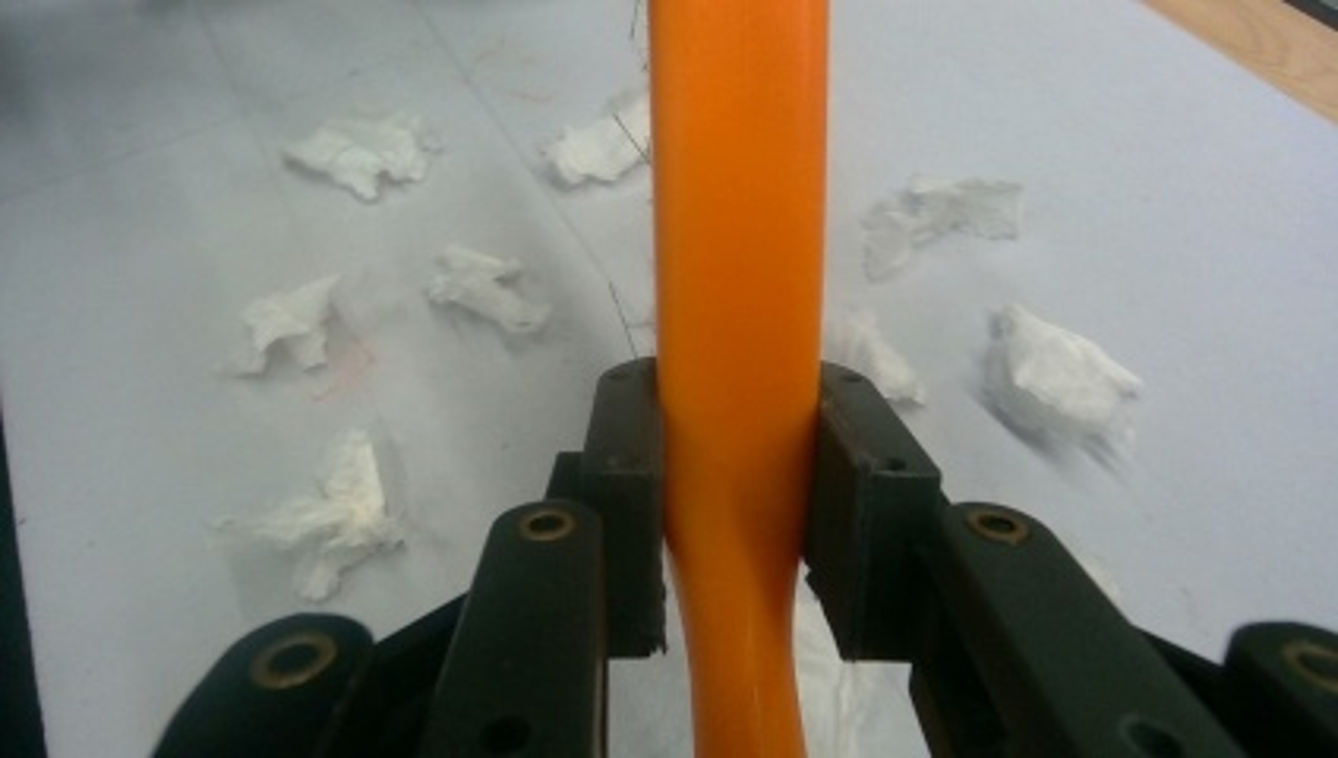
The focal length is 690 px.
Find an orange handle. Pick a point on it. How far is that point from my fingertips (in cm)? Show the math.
Where the fingertips would meet: at (721, 431), depth ≈ 11.2 cm
Orange handle: at (736, 48), depth ≈ 8.0 cm
Forward = object depth − fingertip depth = 8.0 − 11.2 = -3.2 cm
Right of the fingertips ≈ -0.1 cm
Down from the fingertips ≈ -4.7 cm
Total distance = √(forward² + right² + down²) = √((-3.2)² + (-0.1)² + (-4.7)²) = 5.7 cm
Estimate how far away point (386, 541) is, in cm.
20.0
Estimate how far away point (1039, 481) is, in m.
0.210
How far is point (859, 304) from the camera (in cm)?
24.3
